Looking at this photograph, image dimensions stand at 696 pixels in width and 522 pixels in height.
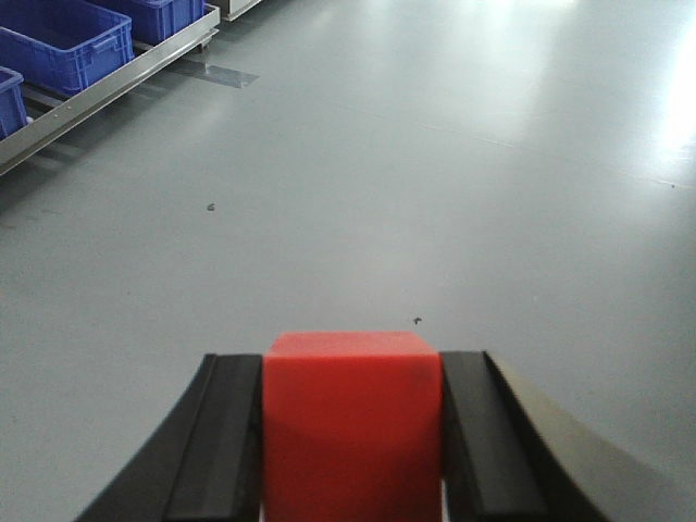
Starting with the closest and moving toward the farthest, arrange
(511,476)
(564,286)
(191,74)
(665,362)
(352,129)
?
(511,476) < (665,362) < (564,286) < (352,129) < (191,74)

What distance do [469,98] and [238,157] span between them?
98.3cm

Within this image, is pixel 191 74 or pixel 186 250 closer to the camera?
pixel 186 250

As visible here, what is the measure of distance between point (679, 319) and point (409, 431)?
1.53m

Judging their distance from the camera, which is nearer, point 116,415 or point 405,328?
point 116,415

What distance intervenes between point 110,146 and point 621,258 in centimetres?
171.6

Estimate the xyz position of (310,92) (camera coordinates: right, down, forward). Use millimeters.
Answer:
(-159, -618, 2230)

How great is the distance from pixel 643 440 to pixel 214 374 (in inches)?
50.52

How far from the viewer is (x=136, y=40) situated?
2.05 metres

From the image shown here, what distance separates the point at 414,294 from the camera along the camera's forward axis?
1.44 metres

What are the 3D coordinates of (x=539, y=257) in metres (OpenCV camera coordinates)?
(0.544, 0.043, 1.541)

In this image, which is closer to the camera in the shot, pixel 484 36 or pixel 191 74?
pixel 191 74

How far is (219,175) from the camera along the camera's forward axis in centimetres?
180.8

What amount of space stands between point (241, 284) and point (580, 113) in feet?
4.94

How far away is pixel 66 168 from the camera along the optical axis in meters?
1.83

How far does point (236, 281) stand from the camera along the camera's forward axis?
146.6 cm

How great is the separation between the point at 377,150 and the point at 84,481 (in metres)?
1.33

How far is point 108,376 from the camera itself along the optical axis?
4.088 ft

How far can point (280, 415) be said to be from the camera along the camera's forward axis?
0.345 ft

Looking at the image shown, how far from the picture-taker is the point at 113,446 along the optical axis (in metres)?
1.13

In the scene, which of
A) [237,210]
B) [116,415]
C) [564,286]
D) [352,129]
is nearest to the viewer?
[116,415]

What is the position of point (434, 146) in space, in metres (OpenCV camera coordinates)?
(0.309, -0.347, 1.950)

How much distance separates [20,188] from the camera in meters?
1.75
